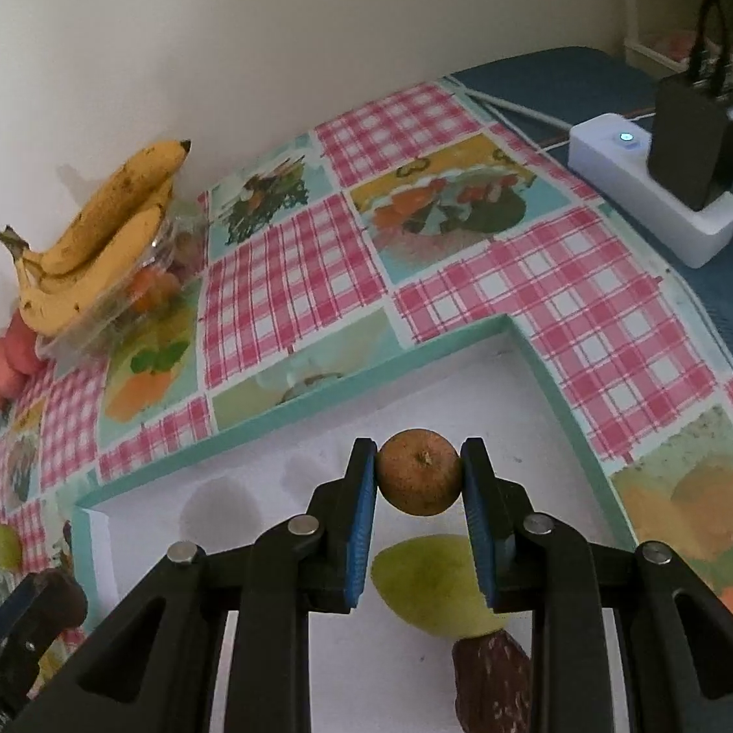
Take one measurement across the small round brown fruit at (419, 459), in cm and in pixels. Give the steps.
Actual span ~ 2.5 cm
Opposite edges: (419, 428), (419, 516)
Span in the image = 516 - 428 = 88 px
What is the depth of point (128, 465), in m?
0.205
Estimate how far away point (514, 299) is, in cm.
18.7
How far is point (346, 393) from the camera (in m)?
0.166
